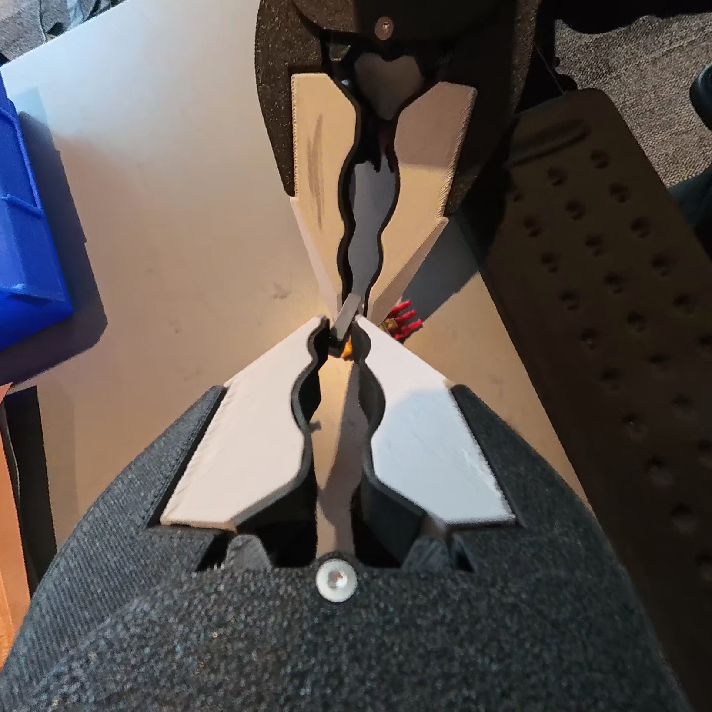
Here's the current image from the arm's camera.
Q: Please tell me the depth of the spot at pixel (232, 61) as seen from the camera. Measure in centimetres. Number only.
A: 24.6
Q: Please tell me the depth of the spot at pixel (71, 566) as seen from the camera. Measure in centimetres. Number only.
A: 5.5
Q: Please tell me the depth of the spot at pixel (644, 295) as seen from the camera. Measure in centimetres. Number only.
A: 17.8
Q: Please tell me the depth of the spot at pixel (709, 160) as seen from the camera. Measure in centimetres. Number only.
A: 91.0
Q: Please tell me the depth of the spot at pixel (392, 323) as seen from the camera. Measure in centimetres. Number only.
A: 19.7
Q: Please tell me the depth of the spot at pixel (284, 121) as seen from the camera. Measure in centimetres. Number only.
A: 13.1
